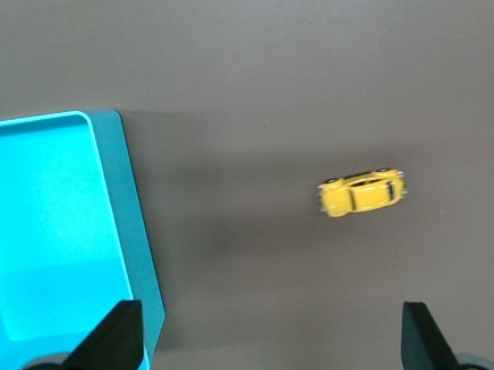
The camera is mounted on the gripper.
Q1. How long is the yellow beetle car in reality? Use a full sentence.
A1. The estimate for the length of the yellow beetle car is 10.3 cm.

